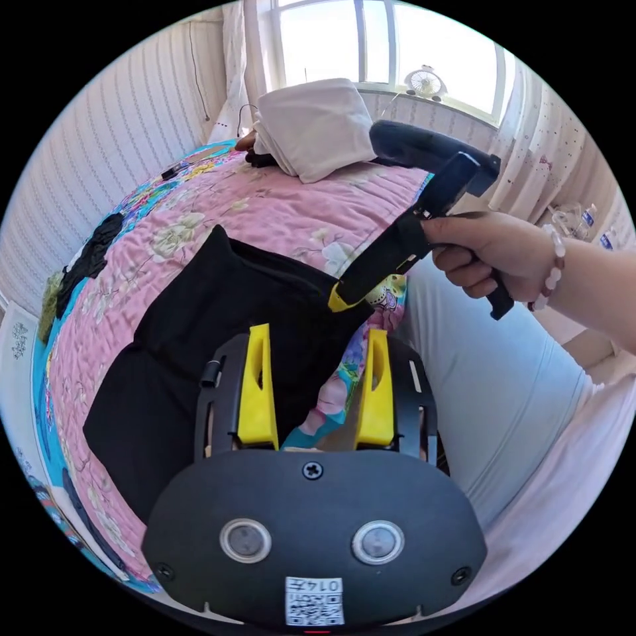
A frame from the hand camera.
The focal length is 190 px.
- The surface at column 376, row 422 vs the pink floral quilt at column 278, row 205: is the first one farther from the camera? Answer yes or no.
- no
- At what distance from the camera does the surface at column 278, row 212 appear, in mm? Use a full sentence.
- Relative to the camera, the surface at column 278, row 212 sits at a depth of 384 millimeters.
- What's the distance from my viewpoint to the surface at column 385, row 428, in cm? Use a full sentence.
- The depth of the surface at column 385, row 428 is 6.3 centimeters.
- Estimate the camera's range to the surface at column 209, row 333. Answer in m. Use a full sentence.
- In camera coordinates, the surface at column 209, row 333 has a depth of 0.254 meters.
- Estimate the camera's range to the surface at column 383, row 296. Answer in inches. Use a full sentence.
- The camera is separated from the surface at column 383, row 296 by 13.0 inches.
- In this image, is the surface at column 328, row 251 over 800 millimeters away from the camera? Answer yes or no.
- no
